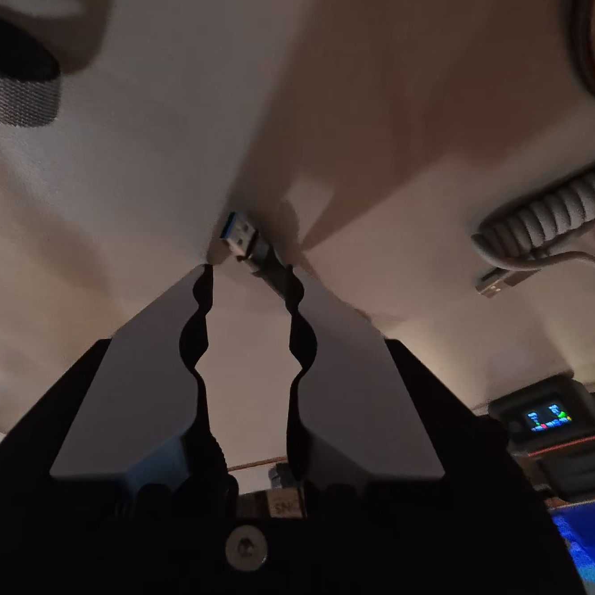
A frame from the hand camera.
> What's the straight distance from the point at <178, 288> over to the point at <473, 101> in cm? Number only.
11.0
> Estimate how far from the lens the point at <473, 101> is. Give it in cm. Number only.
12.2
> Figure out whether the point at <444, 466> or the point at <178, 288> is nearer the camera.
point at <444, 466>
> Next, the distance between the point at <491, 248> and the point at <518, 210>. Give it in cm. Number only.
2.0
